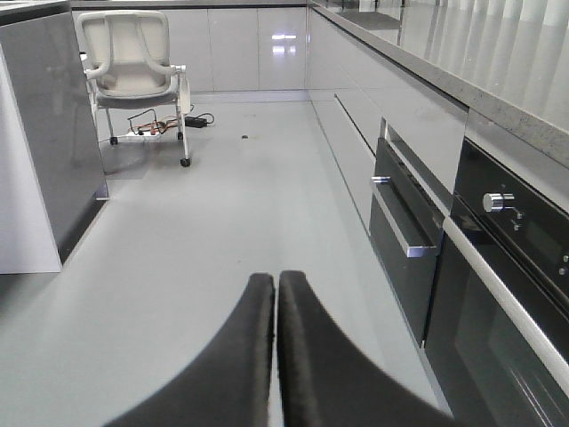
Say the depth of the surface at x=184, y=109. No need to be exact. Spell it out.
two hundred fifty-two centimetres
Say the depth of the surface at x=489, y=232. No need to be exact. Spell it out.
seventy-eight centimetres
Say the depth of the surface at x=406, y=57. No need to be exact. Spell it out.
one hundred eleven centimetres
Say the depth of the surface at x=423, y=266. No need to be exact. Spell it out.
one hundred twelve centimetres
